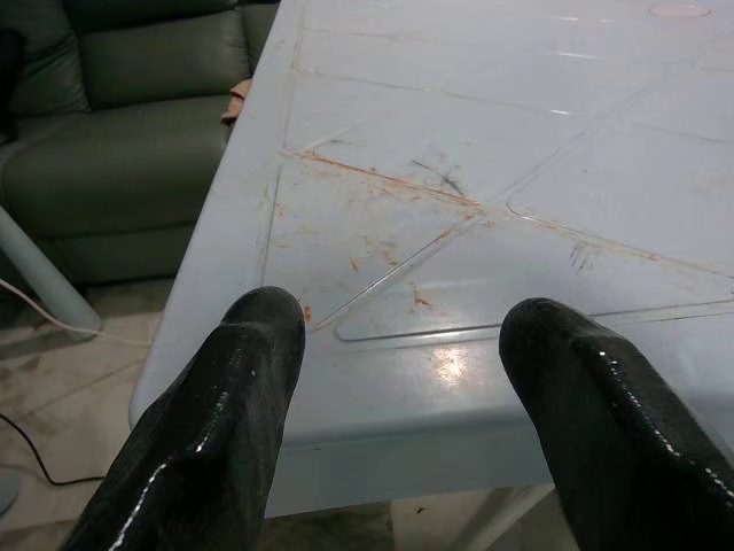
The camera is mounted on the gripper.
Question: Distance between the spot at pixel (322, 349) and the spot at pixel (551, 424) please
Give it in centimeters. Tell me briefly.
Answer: My estimate is 8.6 cm.

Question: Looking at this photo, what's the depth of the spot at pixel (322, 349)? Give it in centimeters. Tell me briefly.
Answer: Maybe 15.5 cm.

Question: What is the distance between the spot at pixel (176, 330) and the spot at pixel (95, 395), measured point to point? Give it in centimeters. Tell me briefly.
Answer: About 101.4 cm.

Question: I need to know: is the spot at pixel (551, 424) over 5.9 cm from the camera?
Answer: yes

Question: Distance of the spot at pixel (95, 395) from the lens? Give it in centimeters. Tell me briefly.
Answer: I'd say 99.5 cm.

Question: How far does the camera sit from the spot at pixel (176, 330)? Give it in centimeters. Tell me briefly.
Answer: 16.4 cm or so.

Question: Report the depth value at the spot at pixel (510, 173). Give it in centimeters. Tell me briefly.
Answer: Maybe 23.0 cm.

